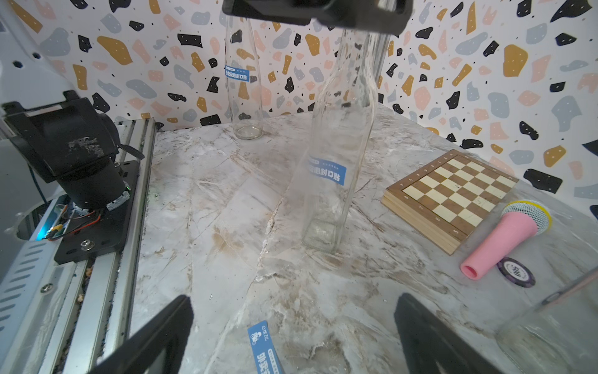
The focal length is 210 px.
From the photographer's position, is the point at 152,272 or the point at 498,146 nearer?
the point at 152,272

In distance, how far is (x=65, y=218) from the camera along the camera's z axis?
29.9 cm

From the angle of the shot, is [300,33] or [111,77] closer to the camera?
[111,77]

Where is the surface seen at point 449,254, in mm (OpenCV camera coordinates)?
(218, 89, 293)

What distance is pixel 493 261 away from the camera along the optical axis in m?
0.27

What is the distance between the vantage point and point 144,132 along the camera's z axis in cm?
51.1

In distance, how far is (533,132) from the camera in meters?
0.44

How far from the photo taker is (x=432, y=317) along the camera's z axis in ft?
0.25

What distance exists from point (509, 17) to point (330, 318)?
65.6 centimetres

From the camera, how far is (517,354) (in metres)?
0.21

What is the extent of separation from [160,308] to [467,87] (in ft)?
2.46

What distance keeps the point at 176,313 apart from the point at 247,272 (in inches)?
7.44

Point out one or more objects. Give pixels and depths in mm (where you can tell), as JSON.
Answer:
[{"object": "chessboard", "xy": [453, 194], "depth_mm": 346}, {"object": "marble table", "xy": [226, 194], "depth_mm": 368}, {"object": "square bottle", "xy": [336, 146]}]

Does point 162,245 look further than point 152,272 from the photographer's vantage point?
Yes

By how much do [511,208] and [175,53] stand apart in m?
0.74

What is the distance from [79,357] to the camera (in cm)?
19.6

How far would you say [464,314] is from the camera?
0.782 ft

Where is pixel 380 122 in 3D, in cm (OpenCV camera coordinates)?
(25.6, -17.6, 62.1)
